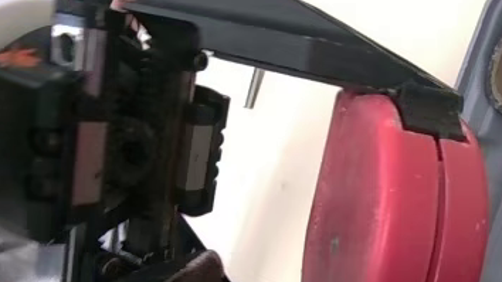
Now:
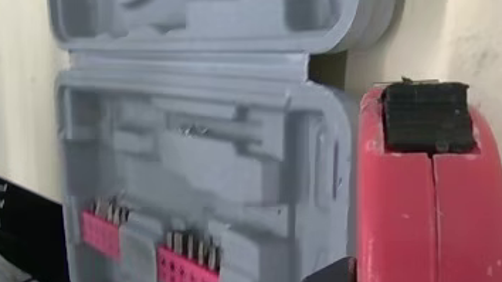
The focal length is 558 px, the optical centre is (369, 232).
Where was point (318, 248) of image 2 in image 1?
out of view
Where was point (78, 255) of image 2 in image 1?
out of view
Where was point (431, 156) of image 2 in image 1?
moved
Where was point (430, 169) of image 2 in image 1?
moved
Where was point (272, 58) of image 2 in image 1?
out of view
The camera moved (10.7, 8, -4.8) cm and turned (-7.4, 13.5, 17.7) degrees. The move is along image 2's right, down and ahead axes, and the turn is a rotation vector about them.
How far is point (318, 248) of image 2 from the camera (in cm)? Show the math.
Same point in image 1: out of view, so can't triangulate
Depth by eye ≈ 18.2 cm
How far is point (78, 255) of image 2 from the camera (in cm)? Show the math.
Same point in image 1: out of view, so can't triangulate
Depth by eye ≈ 28.9 cm
